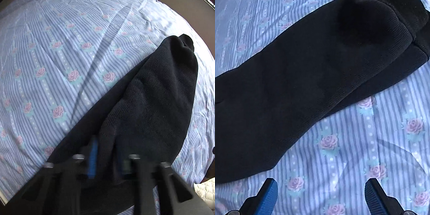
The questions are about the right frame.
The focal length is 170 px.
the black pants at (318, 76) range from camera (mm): 199
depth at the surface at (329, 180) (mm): 191
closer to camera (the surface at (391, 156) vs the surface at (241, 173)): surface at (391, 156)
